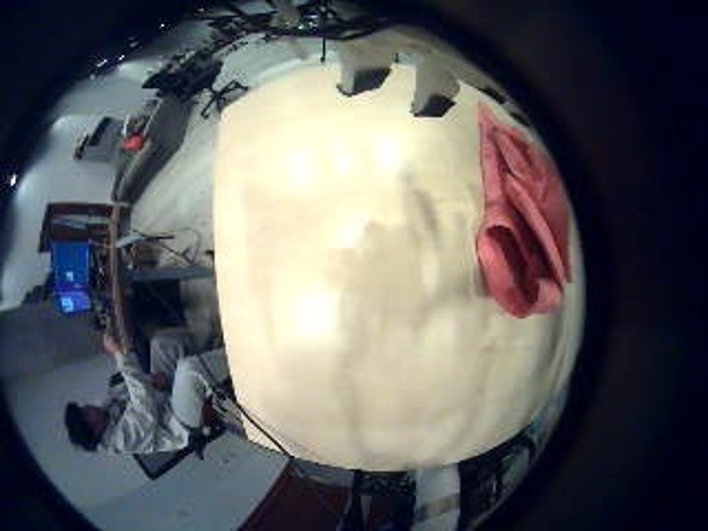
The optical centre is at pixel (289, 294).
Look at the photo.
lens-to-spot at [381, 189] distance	5.9 inches
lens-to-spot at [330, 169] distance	6.7 inches
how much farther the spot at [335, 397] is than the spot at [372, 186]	1.8 inches
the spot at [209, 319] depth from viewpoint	53.2 inches
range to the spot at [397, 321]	6.3 inches
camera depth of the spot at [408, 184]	5.3 inches
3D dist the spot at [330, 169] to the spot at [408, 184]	3.7 inches
